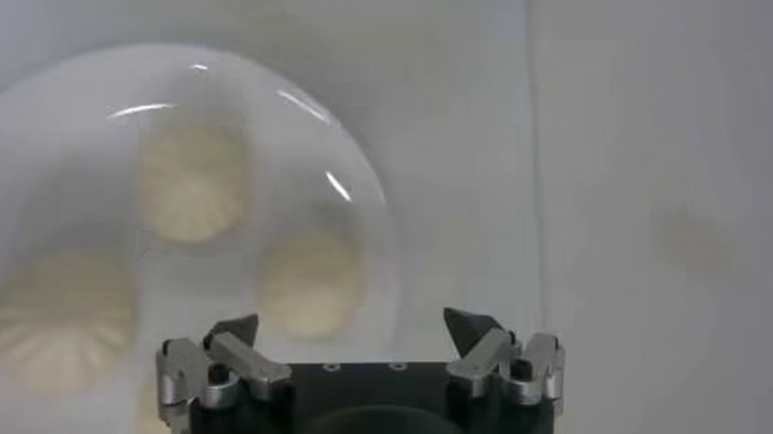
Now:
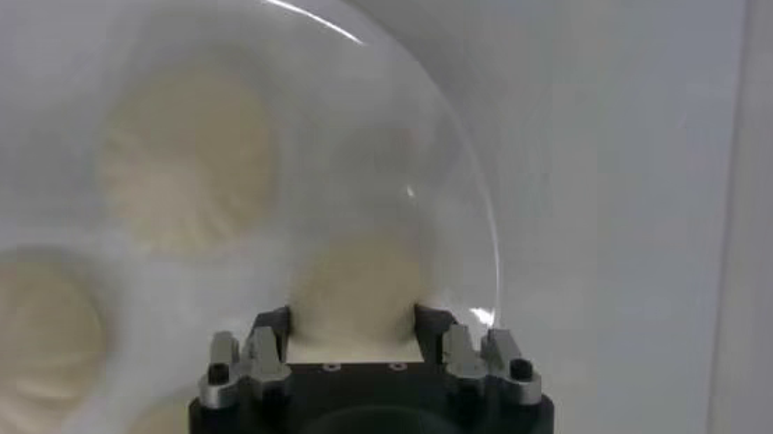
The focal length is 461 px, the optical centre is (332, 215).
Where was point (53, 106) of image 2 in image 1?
[97, 149]
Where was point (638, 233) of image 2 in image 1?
[481, 228]
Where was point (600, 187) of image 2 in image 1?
[454, 198]
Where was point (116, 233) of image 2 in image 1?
[139, 235]
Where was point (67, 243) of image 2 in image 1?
[105, 243]
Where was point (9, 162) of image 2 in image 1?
[65, 187]
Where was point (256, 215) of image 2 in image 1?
[235, 220]
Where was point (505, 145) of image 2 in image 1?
[392, 172]
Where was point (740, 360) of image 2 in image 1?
[554, 310]
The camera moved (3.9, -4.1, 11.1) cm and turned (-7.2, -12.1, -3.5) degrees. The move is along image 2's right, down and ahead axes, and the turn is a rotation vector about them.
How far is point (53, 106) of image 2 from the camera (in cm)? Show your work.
Match in image 1: (97, 149)
Lens distortion: small
Corrected for the turn = (97, 149) rotated by (7.2, 12.1, 3.5) degrees = (211, 85)
Shift in x = 211 - 53 = 158 px
Pixels from centre = 211 - 332 = -121 px
Depth = (focal length × move right - pixels from centre × move ahead) / shift = (461 × 3.9 - (-121) × 11.1) / 158 = (1797.9 - (-1343.1)) / 158 = 3141 / 158 = 19.9 cm
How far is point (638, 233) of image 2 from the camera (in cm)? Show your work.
Match in image 1: (481, 228)
Lens distortion: small
Corrected for the turn = (481, 228) rotated by (7.2, 12.1, 3.5) degrees = (600, 181)
Shift in y = 181 - 233 = -52 px
Pixels from centre = 181 - 215 = -34 px
Depth = (focal length × move down - pixels from centre × move ahead) / shift = (461 × (-4.1) - (-34) × 11.1) / (-52) = (-1890.1 - (-377.4)) / (-52) = -1512.7 / (-52) = 29.1 cm
